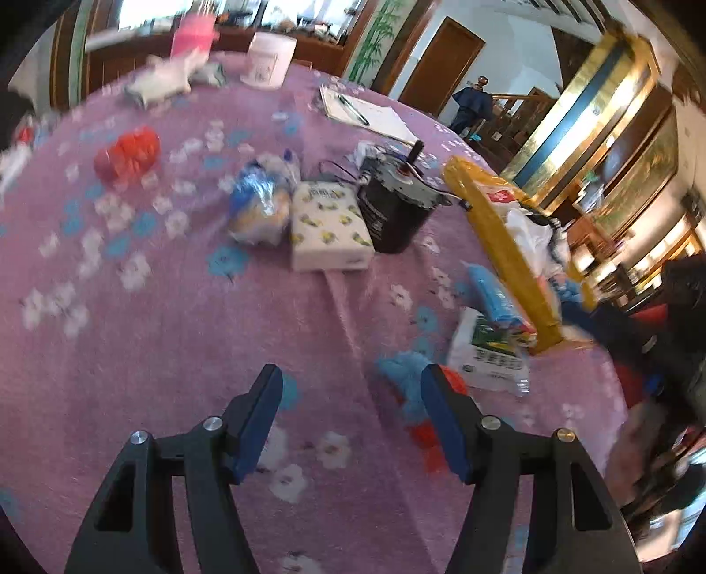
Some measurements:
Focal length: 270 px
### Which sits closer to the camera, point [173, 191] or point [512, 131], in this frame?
point [173, 191]

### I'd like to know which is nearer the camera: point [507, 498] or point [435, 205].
point [507, 498]

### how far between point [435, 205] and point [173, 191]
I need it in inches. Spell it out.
eight inches

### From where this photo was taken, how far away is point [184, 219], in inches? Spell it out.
six inches

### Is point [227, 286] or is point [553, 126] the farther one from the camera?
point [553, 126]

